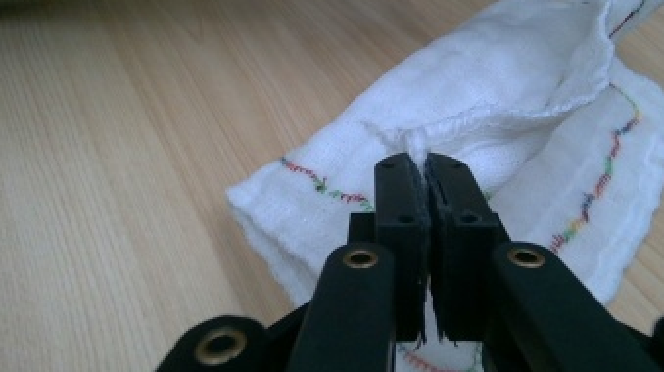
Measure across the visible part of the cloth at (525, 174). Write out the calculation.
Real size ~ 15.1 cm
Opposite edges: (439, 39), (606, 300)
Size in pixels = sqrt((606 - 439)**2 + (300 - 39)**2) = 310 px
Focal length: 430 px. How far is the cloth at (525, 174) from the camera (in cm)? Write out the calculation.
Distance from the camera = focal length * real size / size in pixels = 430 * 15.1 / 310 = 20.9 cm
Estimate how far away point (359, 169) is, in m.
0.19
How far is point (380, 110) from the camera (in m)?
0.21
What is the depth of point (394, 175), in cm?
9.7
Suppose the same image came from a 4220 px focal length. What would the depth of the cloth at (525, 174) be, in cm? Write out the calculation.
Distance from the camera = focal length * real size / size in pixels = 4220 * 15.1 / 310 = 205.6 cm
